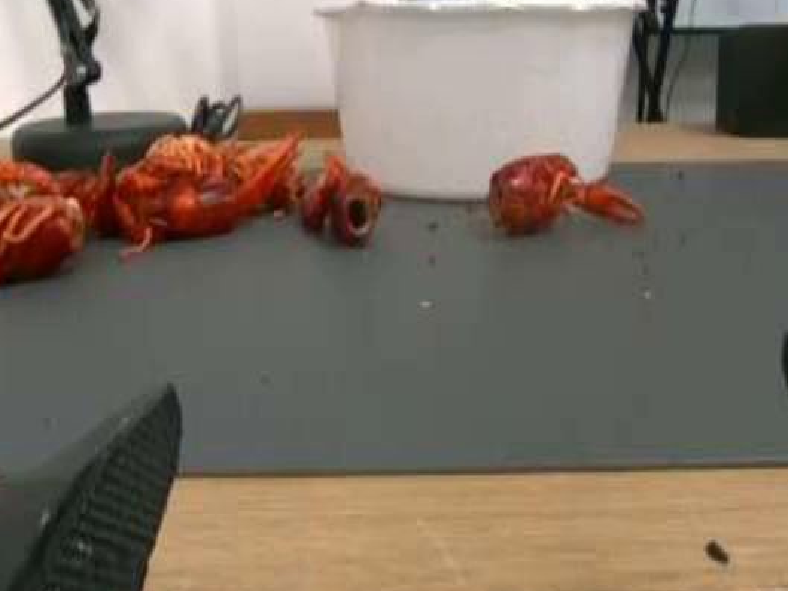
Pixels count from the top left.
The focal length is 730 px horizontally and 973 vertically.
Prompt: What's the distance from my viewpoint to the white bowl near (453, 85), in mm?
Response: approximately 425 mm

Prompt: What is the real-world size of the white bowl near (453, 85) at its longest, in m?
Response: approximately 0.180 m

